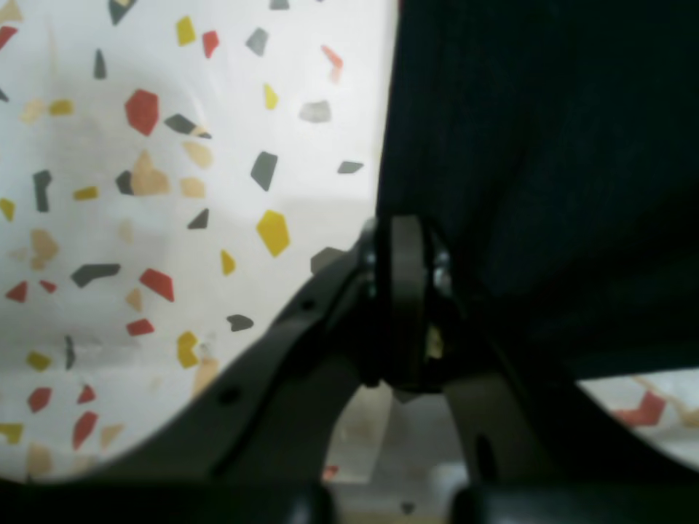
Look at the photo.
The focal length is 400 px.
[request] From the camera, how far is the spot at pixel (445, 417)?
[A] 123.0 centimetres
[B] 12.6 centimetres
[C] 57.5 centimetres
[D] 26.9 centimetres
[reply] B
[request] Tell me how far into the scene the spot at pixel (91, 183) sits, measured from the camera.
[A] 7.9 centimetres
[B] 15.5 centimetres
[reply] B
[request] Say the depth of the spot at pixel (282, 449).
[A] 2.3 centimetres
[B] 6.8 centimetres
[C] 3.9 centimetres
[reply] B
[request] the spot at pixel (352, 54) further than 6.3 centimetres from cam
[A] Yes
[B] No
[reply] A
